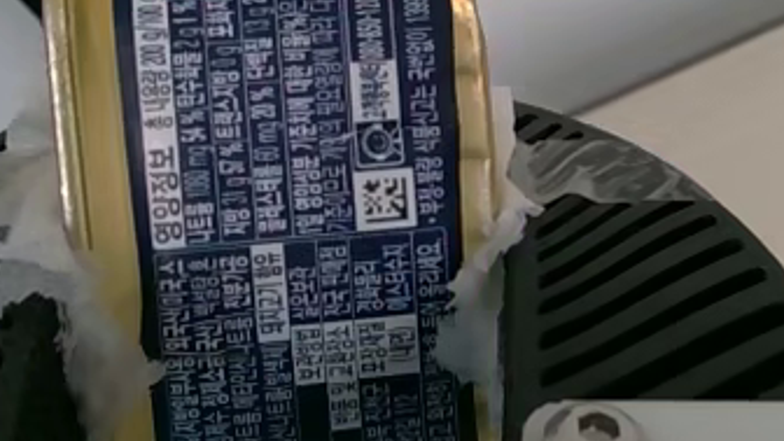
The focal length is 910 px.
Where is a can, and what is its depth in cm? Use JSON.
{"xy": [269, 82], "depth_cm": 9.9}
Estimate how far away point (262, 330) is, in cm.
10.0
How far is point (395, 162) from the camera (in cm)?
10.0
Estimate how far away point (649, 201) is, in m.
0.105
